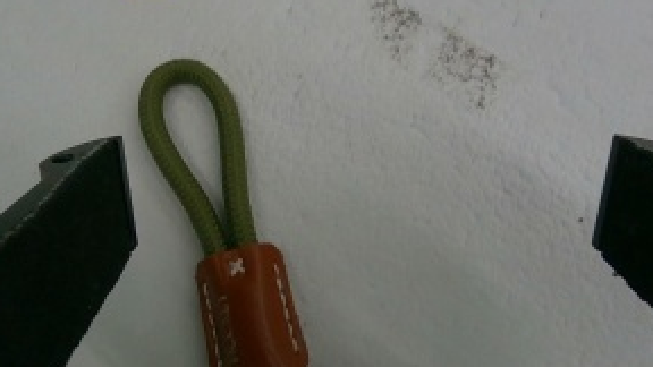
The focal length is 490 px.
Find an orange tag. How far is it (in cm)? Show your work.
Position in the image: (252, 327)
Opposite edges: (207, 335), (297, 322)
Size in the image = sqrt((297 - 207)**2 + (335 - 322)**2) = 91 px
Physical size ~ 2.3 cm
Depth = focal length * physical size / size in the image = 490 * 2.3 / 91 = 12.4 cm
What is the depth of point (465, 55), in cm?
16.4
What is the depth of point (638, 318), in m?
0.13
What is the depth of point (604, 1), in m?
0.17
